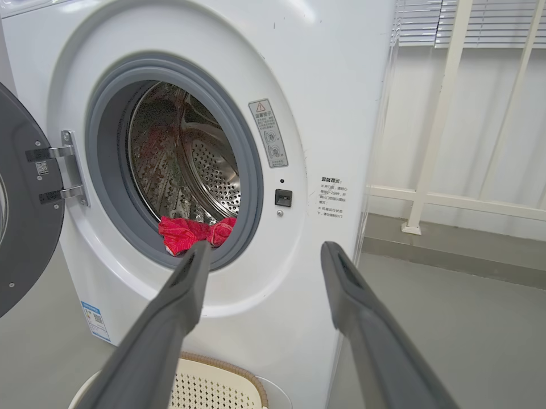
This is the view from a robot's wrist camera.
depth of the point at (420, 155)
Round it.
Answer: 1.23 m
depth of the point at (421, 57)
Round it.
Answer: 1.13 m
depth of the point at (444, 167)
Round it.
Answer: 1.21 m
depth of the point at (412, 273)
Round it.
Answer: 1.08 m
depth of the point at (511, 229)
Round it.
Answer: 1.23 m
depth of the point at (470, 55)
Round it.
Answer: 1.08 m
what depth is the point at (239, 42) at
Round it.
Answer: 0.33 m
